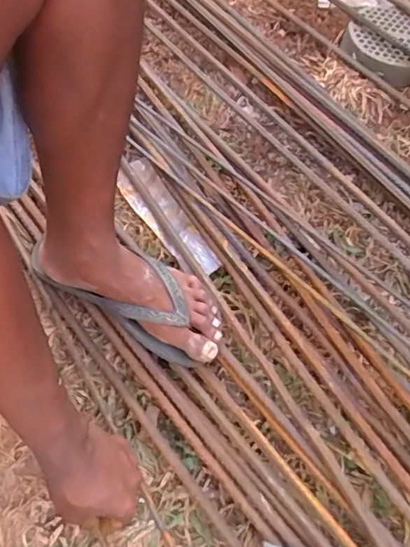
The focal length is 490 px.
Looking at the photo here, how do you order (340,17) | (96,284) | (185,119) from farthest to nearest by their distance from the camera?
(340,17), (185,119), (96,284)

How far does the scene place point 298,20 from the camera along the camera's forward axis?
0.989 metres

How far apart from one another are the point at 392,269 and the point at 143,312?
40.6cm

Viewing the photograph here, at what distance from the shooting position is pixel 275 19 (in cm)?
100.3

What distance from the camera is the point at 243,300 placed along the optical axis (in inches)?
28.25

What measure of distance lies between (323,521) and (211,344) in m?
0.237

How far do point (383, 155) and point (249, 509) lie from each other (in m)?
0.566

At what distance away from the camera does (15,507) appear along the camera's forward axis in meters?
0.603

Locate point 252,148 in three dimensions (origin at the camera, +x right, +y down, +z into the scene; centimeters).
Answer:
(8.7, -22.8, 87.9)

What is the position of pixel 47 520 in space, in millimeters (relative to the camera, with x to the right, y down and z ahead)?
(-187, 292, 605)

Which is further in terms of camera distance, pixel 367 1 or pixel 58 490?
pixel 367 1

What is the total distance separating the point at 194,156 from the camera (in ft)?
2.558

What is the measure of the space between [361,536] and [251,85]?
29.07 inches

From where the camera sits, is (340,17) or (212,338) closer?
(212,338)

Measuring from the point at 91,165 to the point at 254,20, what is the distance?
0.716 meters

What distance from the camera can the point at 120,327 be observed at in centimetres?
64.9

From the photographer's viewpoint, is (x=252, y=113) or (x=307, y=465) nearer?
(x=307, y=465)

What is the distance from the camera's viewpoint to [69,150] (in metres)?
0.439

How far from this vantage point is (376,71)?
907mm

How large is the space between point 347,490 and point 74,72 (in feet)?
1.764

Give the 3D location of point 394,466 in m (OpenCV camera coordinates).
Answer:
(0.227, 0.230, 0.611)

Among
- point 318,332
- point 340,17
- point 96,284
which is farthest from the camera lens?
point 340,17

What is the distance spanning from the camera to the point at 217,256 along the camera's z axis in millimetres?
707
